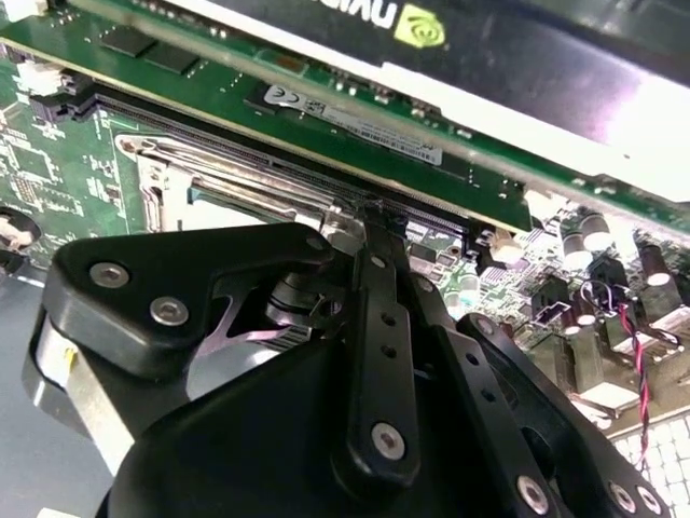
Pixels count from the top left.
(1) What's the straight distance from the spot at pixel (602,275) over to the spot at pixel (480,191), in mm?
Solution: 68 millimeters
(2) What's the straight distance from the spot at pixel (551,208) over to the spot at pixel (317,365), in mm?
Solution: 87 millimeters
(3) What's the straight distance from the spot at pixel (496,185) over to the spot at pixel (330,16), in mm?
Solution: 82 millimeters
(4) Which is nearest the camera out of the spot at pixel (496,185) and the spot at pixel (317,365)?
Solution: the spot at pixel (317,365)
